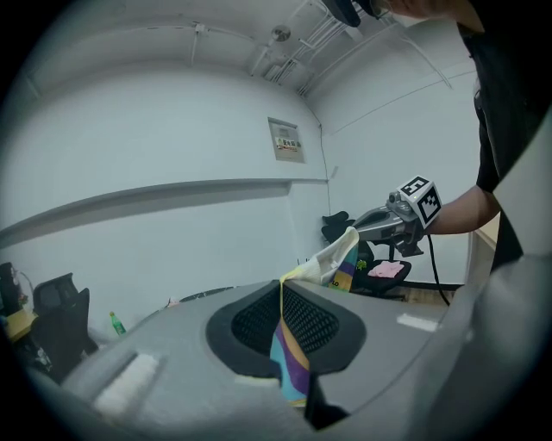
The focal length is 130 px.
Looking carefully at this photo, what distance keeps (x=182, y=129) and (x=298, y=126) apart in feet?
4.458

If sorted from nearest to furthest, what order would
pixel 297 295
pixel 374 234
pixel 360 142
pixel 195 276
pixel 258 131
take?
pixel 297 295 < pixel 374 234 < pixel 195 276 < pixel 258 131 < pixel 360 142

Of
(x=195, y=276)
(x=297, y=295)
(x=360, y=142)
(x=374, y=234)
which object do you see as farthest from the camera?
(x=360, y=142)

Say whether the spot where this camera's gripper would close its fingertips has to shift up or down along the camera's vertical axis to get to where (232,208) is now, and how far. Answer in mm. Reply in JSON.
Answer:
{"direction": "up", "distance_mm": 132}

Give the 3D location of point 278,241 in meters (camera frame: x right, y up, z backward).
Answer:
(-0.003, -0.265, -1.361)

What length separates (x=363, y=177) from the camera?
139.2 cm

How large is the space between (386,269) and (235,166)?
60.54 inches

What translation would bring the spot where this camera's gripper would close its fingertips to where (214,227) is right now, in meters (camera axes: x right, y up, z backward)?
(-0.548, -0.041, -0.922)

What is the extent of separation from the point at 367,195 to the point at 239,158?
1.480 meters

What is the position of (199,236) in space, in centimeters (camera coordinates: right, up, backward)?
(-64.1, -16.2, -96.1)

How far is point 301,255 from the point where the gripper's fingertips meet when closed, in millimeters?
1435

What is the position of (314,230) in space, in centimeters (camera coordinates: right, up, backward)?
(43.7, -16.8, -154.7)

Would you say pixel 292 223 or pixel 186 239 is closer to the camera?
pixel 186 239

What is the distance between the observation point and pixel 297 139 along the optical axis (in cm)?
149.8

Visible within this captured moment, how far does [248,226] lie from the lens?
120.1 centimetres

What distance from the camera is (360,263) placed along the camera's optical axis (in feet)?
3.854

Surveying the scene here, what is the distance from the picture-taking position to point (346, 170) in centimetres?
154.6

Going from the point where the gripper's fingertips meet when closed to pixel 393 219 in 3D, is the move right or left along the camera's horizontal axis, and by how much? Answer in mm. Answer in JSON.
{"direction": "right", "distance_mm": 217}

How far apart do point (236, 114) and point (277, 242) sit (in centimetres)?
136.2

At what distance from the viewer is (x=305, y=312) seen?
0.252 ft

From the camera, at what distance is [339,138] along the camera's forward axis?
1536 millimetres

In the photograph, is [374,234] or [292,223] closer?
[374,234]

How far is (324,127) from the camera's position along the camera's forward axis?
1663 mm

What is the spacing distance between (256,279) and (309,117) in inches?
89.28

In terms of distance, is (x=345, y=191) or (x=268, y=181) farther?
(x=345, y=191)

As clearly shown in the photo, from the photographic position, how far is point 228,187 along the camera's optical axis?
1.126 metres

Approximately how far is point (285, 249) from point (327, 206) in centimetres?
83.4
